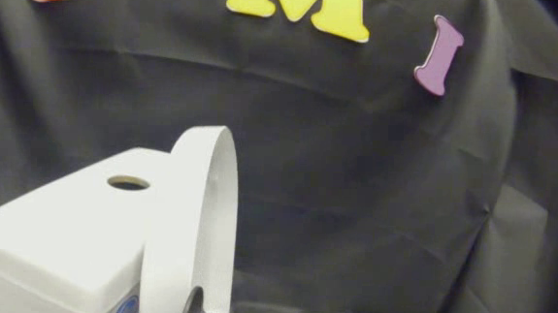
### Does this frame include the tank? True or false?
true

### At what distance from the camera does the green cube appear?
no green cube visible

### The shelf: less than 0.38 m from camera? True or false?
not in frame

